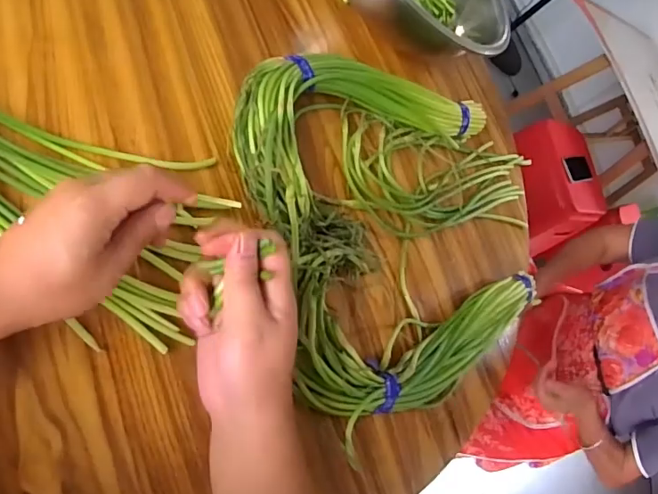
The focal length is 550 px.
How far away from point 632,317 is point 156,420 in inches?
34.11

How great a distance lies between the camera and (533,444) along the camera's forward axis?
3.130 ft

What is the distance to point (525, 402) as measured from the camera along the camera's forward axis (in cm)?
98.9

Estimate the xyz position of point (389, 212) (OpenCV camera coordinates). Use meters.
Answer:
(0.069, -0.037, 0.623)

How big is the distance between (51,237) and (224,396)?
0.152 meters

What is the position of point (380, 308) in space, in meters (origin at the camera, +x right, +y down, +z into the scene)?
(0.056, 0.065, 0.575)

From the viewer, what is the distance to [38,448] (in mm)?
332

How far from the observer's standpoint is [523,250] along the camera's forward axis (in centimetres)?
81.3

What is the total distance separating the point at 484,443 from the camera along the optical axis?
98.0 cm

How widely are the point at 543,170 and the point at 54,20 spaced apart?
1372mm

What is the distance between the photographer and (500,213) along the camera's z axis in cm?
79.1

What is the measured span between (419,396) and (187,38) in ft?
1.432

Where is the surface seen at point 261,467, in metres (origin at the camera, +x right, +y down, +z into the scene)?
(-0.037, 0.149, 0.348)

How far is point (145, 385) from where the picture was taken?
1.303 ft

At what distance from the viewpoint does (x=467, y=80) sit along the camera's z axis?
0.870 meters

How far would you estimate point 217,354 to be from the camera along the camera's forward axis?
0.351 m
